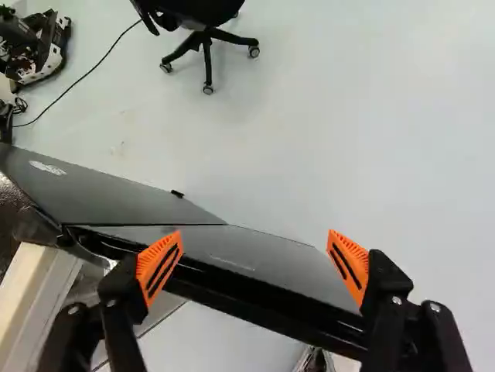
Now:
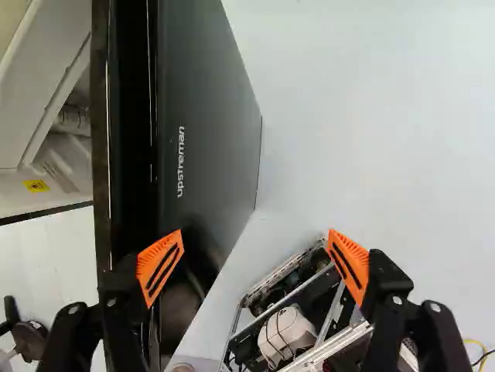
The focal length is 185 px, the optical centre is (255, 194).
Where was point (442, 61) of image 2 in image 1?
[359, 150]
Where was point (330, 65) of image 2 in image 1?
[275, 176]
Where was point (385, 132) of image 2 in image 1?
[338, 215]
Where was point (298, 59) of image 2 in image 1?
[250, 178]
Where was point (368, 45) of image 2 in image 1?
[298, 155]
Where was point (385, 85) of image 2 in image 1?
[322, 179]
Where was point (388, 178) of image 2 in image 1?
hidden
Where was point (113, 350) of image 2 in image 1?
on the gripper
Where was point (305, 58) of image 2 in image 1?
[255, 176]
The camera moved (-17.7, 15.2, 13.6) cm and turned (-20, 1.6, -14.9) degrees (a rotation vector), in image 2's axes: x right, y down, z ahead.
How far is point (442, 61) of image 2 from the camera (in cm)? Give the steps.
In image 1: (359, 150)
Lens distortion: too large to triangulate
Estimated depth ≈ 73.2 cm
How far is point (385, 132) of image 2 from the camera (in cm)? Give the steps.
In image 1: (338, 215)
Lens distortion: small
Without the rotation = (338, 215) rotated by (20, -1.6, 14.9) degrees = (332, 171)
Shift in x = 332 − 385 = -53 px
Pixels from centre = 332 − 255 = 77 px
Depth = (focal length × move right − pixels from centre × move ahead) ÷ shift = (185 × (-17.7) − 77 × 13.6) ÷ (-53) = (-3274.5 − 1047.2) ÷ (-53) = -4321.7 ÷ (-53) = 81.5 cm
